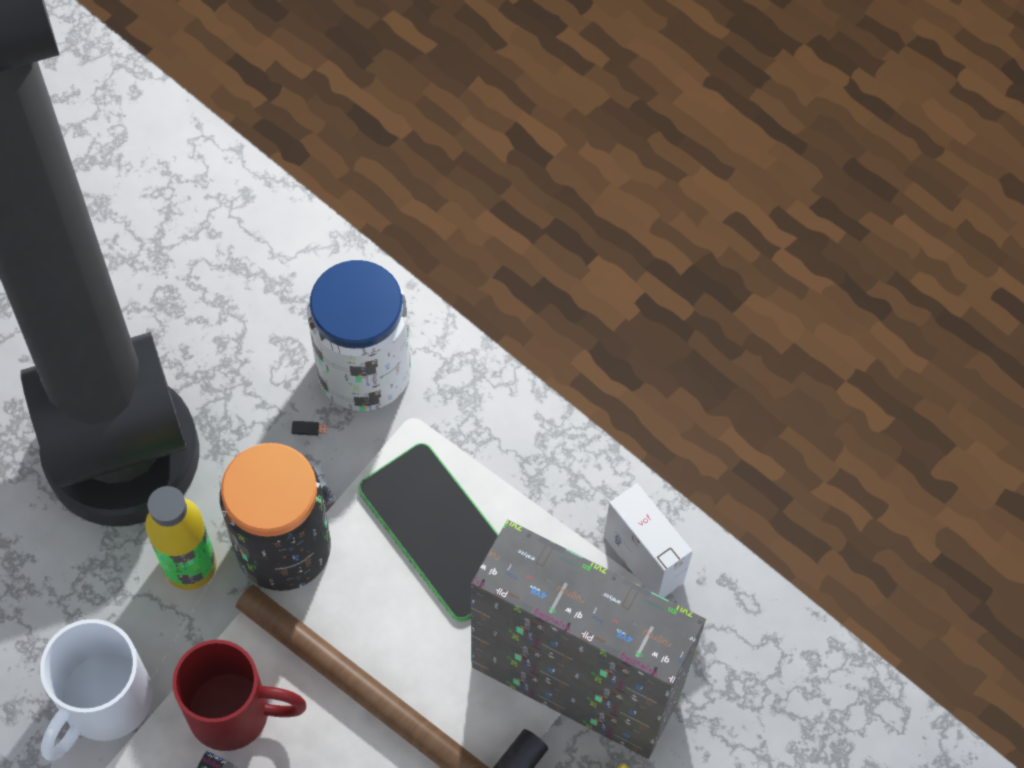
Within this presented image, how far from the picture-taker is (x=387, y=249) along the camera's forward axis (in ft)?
9.357

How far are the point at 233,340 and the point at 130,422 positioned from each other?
0.684ft

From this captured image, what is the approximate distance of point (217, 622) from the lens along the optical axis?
1793 mm

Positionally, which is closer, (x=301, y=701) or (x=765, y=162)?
(x=301, y=701)

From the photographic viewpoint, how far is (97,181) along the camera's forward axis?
6.449ft

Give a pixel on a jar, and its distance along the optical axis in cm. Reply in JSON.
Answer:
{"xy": [275, 516], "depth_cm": 167.3}

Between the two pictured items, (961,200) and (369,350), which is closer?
(369,350)

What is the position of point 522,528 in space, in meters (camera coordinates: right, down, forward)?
(0.008, 0.110, 1.591)

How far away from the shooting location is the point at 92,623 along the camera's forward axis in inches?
66.85

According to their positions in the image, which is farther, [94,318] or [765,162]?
[765,162]

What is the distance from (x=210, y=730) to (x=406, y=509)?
0.267 m

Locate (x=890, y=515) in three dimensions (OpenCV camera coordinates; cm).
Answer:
(49.0, 17.0, 270.7)

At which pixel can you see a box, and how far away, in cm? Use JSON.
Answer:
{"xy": [647, 542], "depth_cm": 173.8}

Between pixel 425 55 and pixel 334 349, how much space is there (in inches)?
50.96

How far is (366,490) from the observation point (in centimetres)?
183.2

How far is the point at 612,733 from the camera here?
1734 mm

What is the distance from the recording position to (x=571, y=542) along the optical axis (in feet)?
5.987

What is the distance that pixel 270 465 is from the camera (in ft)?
5.546

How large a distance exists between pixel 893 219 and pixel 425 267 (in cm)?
64.9
